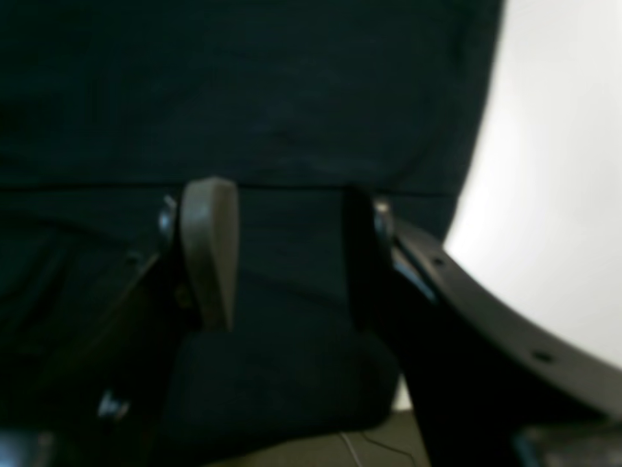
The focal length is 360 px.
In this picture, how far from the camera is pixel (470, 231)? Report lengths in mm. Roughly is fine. It's about 221 mm away.
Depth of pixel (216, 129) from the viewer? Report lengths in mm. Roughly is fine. It's 202 mm away.
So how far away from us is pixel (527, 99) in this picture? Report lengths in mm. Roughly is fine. It's 253 mm away.
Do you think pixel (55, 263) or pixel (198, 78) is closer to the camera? Pixel (55, 263) is the nearer one.
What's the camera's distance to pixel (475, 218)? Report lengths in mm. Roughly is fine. Roughly 224 mm from the viewpoint.
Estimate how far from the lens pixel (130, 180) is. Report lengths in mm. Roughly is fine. Its depth is about 184 mm.
